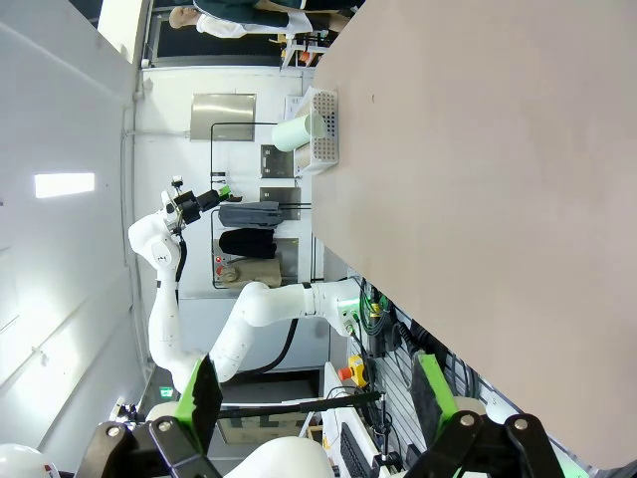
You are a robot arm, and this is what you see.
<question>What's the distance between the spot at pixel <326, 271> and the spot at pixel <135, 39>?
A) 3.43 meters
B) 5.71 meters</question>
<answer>A</answer>
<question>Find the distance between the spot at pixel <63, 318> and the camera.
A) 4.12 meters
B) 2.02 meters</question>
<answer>B</answer>
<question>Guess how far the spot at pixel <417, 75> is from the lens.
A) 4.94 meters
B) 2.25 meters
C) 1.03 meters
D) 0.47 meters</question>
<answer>D</answer>
